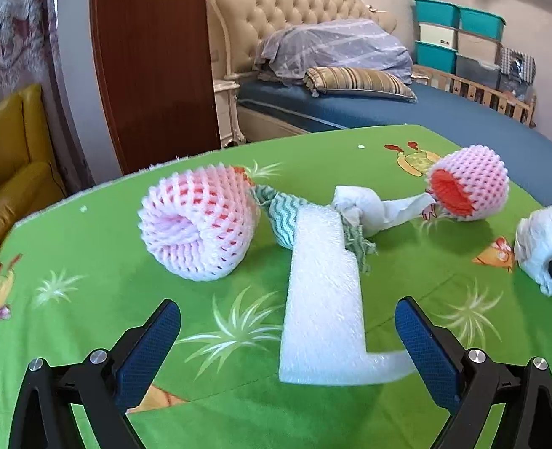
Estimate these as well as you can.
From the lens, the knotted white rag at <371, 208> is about 19.1 cm away.
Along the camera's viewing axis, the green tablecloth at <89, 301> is 17.3 cm out.
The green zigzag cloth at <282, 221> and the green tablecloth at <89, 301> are 17.8 cm apart.
